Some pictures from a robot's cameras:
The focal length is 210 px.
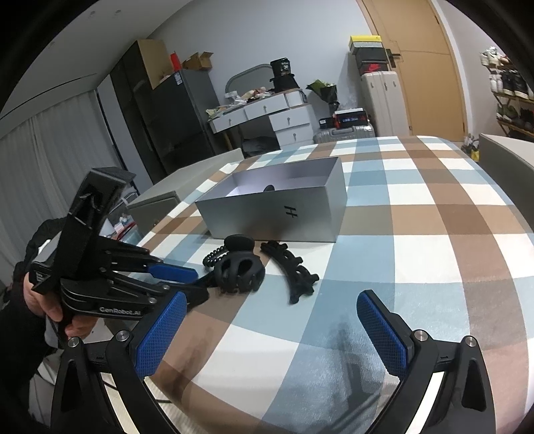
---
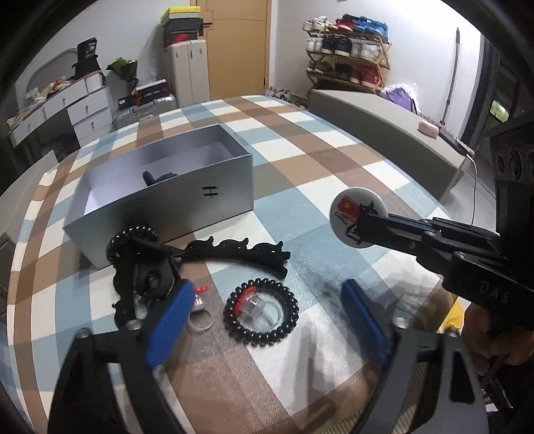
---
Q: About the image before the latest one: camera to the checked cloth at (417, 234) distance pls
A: ~17.4 cm
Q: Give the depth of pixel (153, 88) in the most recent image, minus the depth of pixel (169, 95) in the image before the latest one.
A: -66.8 cm
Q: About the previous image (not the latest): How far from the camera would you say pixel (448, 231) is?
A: ~15.6 cm
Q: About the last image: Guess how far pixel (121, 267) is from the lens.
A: ~12.0 cm
